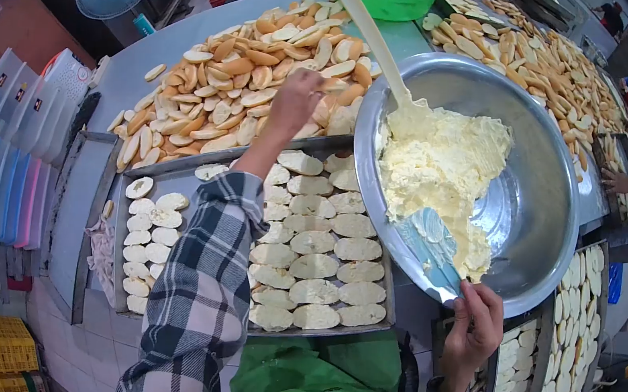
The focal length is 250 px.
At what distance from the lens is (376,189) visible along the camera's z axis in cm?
32.6

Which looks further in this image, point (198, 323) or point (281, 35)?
point (281, 35)

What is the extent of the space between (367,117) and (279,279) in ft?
1.048

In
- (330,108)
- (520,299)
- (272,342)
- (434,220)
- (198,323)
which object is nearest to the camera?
(198,323)

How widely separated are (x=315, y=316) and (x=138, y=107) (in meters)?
0.778

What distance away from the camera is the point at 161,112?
551 millimetres

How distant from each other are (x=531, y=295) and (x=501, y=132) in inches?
14.38

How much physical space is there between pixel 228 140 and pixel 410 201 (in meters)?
0.400

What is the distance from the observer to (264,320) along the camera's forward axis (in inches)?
15.90

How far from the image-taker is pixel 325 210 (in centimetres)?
45.3

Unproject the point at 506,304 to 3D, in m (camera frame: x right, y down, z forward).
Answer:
(0.278, 0.151, 0.248)

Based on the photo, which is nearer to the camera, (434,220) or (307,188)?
(434,220)

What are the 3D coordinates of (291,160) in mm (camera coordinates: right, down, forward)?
(-45, -71, 489)

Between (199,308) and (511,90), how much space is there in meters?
0.659

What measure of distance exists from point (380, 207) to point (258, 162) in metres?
0.175

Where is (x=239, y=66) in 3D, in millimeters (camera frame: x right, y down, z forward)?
(-177, -317, 521)

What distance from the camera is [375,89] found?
0.380m

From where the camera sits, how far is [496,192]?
45.9cm

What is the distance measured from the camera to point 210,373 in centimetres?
17.9

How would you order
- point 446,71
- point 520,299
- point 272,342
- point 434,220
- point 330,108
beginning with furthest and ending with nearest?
1. point 330,108
2. point 272,342
3. point 446,71
4. point 520,299
5. point 434,220

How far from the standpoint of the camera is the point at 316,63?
0.564m

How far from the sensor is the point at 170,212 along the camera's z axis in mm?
491

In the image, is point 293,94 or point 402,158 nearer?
point 293,94
